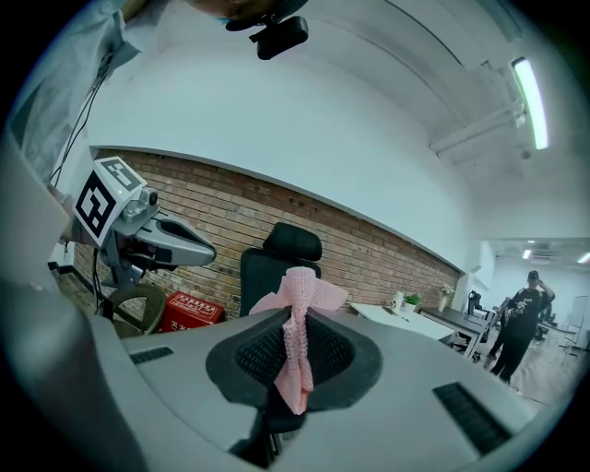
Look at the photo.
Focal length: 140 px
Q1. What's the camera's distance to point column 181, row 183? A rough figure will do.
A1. 81 cm

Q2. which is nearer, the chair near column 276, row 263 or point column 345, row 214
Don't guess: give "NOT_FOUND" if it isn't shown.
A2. the chair near column 276, row 263

